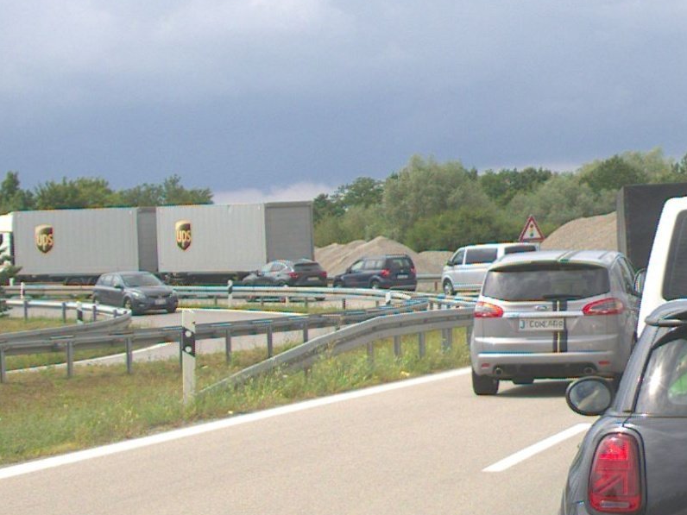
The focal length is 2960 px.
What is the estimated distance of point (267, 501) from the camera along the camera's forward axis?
62.4 feet

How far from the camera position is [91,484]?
20629 millimetres

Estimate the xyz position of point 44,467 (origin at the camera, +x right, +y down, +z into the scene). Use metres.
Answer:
(-2.27, 1.59, 22.56)

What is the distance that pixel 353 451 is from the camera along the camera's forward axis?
79.0 ft

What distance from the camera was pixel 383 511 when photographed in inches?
719

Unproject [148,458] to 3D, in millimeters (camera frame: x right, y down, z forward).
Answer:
(-1541, 1580, 23501)

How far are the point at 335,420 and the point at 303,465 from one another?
604cm

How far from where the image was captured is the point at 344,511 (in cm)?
1830

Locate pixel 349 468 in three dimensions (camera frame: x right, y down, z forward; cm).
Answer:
(4, 157, 2208)

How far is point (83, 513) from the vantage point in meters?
18.4

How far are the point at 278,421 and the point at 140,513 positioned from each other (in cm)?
1035

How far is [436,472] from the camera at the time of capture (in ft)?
69.7

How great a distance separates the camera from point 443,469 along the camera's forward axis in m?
21.7

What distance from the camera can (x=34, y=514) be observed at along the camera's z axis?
18360 millimetres
